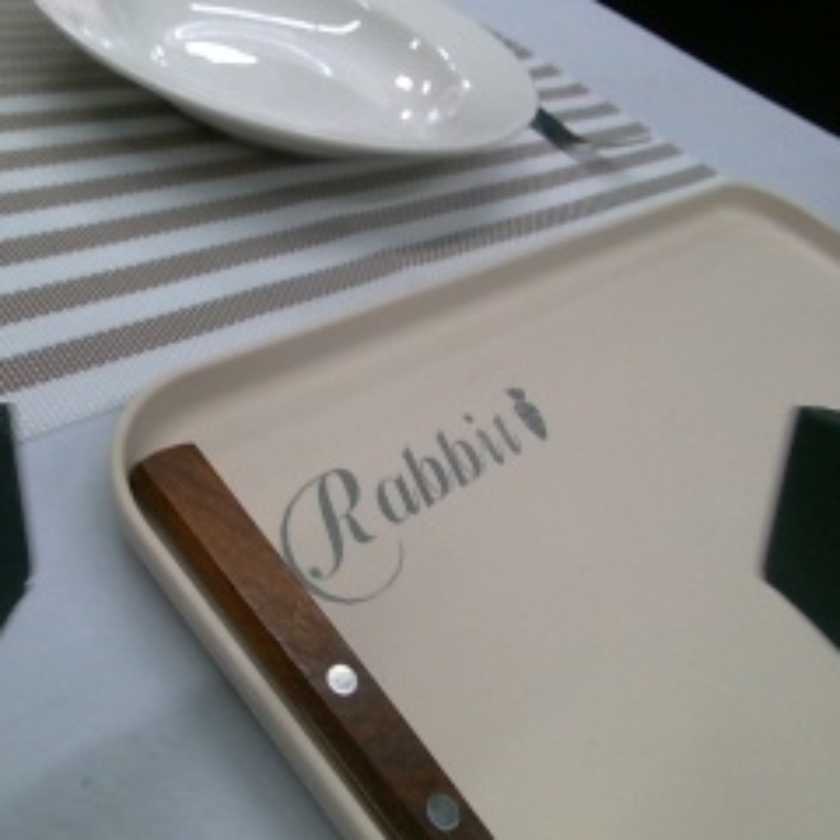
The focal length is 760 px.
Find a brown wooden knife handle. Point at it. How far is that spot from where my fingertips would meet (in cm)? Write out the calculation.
Where the fingertips would meet: pixel (382, 433), depth ~ 11.2 cm
Brown wooden knife handle: pixel (292, 638), depth ~ 14.2 cm
Ahead = object depth - fingertip depth = 14.2 - 11.2 = 3.0 cm
Right of the fingertips ~ -1.4 cm
Down from the fingertips ~ 3.9 cm
Straight-line distance = sqrt(ahead**2 + right**2 + down**2) = sqrt(3.0**2 + (-1.4)**2 + 3.9**2) = 5.1 cm
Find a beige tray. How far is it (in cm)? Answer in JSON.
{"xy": [631, 705], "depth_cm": 16.7}
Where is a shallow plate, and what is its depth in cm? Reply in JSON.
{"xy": [323, 78], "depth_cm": 35.1}
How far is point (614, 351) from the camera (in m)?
0.261
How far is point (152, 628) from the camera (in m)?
0.151
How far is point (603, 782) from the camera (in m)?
0.153
